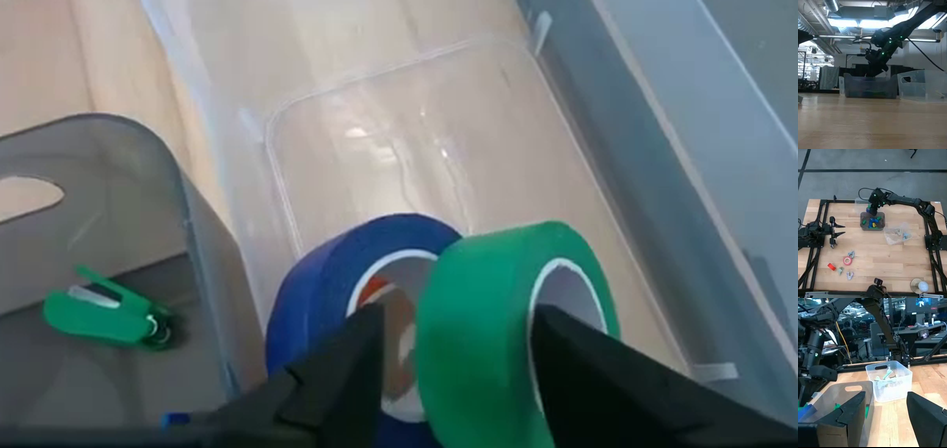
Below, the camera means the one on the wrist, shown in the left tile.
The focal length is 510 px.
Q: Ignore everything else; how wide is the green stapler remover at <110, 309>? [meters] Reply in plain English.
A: The breadth of the green stapler remover at <110, 309> is about 0.019 m.
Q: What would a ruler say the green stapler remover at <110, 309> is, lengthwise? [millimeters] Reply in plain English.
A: The maximum extent of the green stapler remover at <110, 309> is roughly 40 mm.
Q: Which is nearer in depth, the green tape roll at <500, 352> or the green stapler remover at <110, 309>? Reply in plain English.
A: Depth-wise, of the green tape roll at <500, 352> and the green stapler remover at <110, 309>, the nearer is the green tape roll.
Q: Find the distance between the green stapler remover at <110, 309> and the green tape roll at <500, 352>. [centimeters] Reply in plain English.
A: A string stretched from the green stapler remover at <110, 309> to the green tape roll at <500, 352> would measure 13.9 cm.
